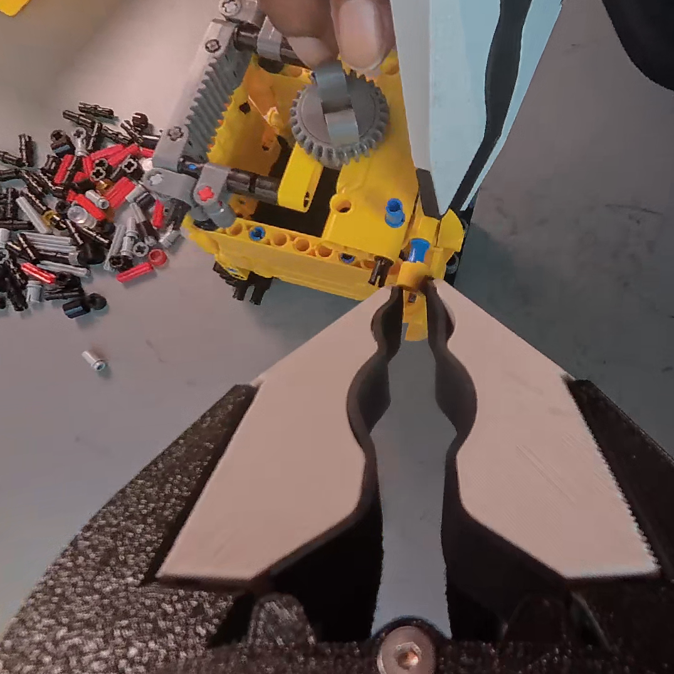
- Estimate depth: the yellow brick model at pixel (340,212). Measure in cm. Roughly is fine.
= 16
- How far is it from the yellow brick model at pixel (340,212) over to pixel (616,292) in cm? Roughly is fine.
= 15
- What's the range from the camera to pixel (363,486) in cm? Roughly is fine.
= 8
